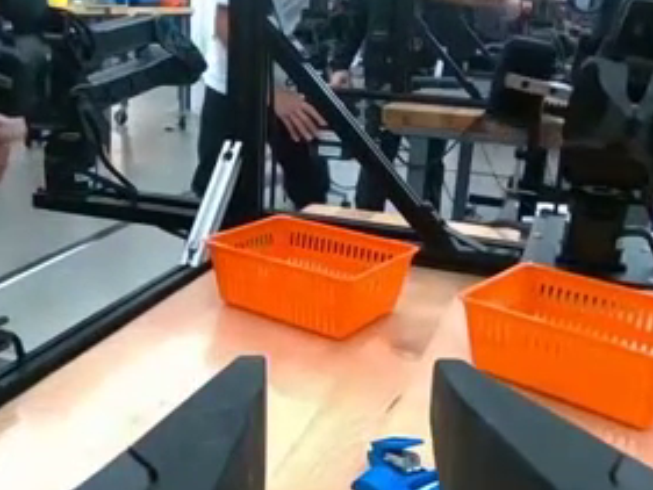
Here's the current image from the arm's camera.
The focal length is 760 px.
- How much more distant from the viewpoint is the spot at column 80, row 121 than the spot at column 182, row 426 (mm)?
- ~797 mm
